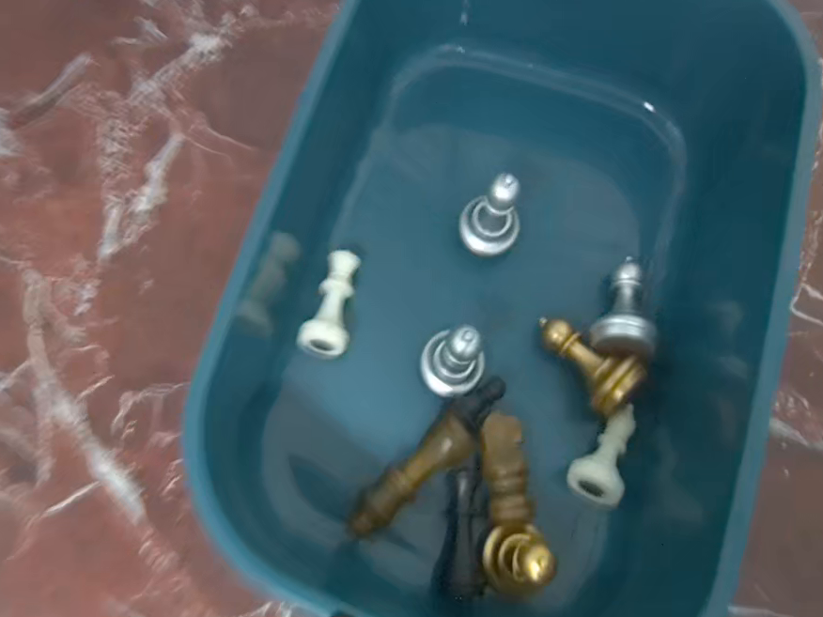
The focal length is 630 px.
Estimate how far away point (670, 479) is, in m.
0.215
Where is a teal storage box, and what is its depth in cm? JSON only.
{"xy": [569, 53], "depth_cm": 27.8}
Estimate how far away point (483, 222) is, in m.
0.261
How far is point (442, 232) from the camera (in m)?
0.273
